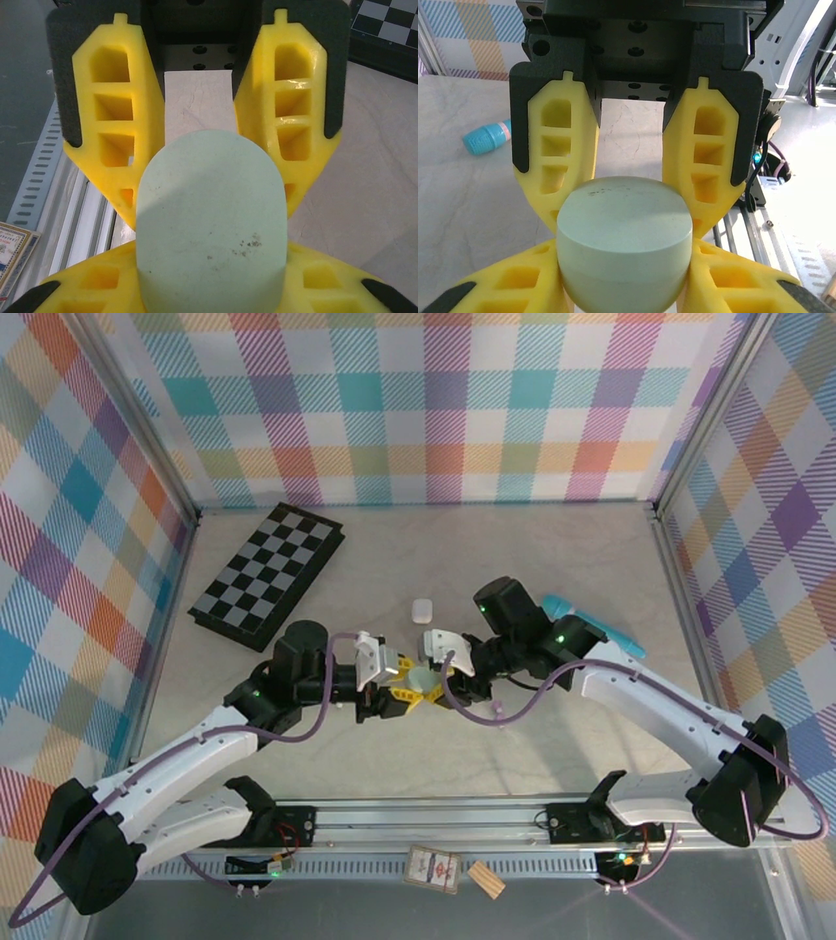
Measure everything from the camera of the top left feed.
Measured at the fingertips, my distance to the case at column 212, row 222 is 34 millimetres.
